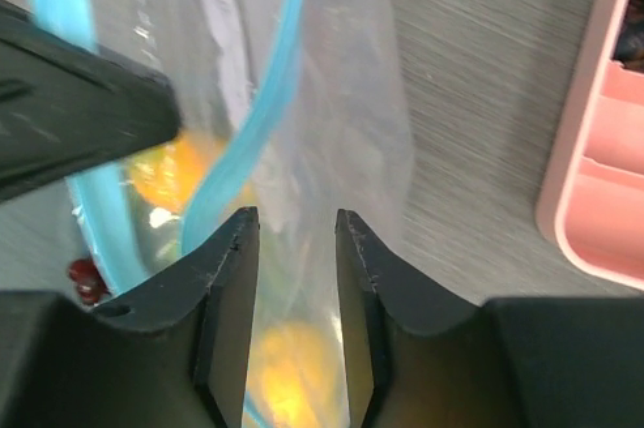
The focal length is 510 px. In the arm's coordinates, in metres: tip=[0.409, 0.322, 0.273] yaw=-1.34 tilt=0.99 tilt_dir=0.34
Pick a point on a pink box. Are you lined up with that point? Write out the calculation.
Pink box: at (615, 201)
Where the gripper would land, going straight down: (355, 220)
Offset right in the image ~ 0.187 m
Offset up in the image ~ 0.014 m
Image right, in the arm's axes = (cos(yaw), sin(yaw)) = (cos(-1.34), sin(-1.34)) = (0.229, -0.973)
Image up, in the arm's axes = (-sin(yaw), cos(yaw)) = (0.973, 0.229)
Move = offset right * image right + offset up * image up = 0.187 * (0.229, -0.973) + 0.014 * (0.973, 0.229) = (0.056, -0.179) m
New position = tip + move = (0.409, 0.322) + (0.056, -0.179) = (0.465, 0.143) m
Distance to move = sqrt(0.056**2 + (-0.179)**2) = 0.188 m
Lined up (within 0.02 m)? 0.188 >= 0.02, so no
